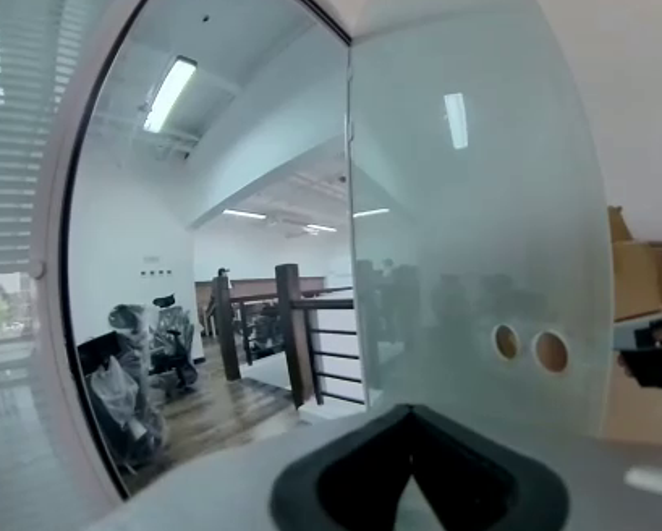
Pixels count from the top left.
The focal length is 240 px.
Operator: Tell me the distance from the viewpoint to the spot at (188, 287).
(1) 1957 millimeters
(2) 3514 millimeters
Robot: 2
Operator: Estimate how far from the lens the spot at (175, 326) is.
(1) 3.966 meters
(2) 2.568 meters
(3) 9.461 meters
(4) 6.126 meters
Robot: 2
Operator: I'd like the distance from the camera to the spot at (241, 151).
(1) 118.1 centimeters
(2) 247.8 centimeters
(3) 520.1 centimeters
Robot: 2
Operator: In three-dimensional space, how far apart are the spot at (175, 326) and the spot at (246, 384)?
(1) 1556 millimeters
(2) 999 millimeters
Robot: 2
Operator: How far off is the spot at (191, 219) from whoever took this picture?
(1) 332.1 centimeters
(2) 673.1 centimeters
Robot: 1
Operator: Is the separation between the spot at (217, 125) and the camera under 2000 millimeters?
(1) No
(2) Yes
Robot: 1
